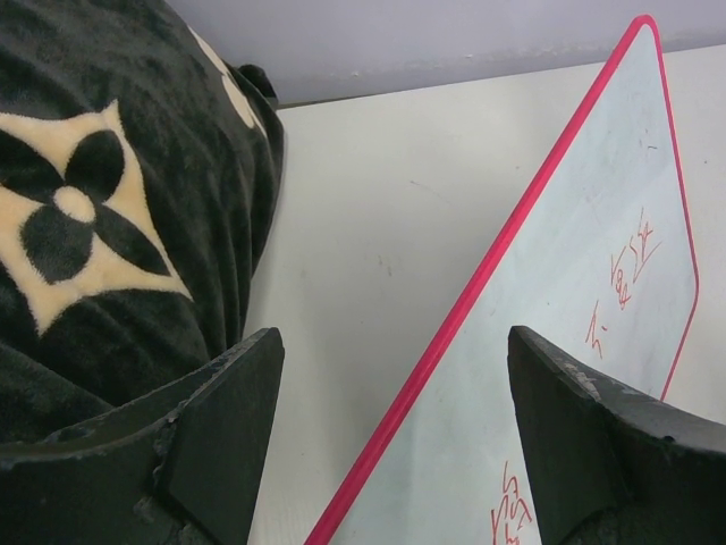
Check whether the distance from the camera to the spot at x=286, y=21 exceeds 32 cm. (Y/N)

Y

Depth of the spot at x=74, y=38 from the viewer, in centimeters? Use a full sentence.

The range from the camera to the spot at x=74, y=38 is 30.9 cm.

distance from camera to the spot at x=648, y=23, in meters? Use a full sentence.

The spot at x=648, y=23 is at a depth of 0.302 m.

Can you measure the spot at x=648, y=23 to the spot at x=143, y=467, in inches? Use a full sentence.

In the real scene, the spot at x=648, y=23 and the spot at x=143, y=467 are separated by 14.5 in, point to point.

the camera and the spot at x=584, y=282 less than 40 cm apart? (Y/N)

Y

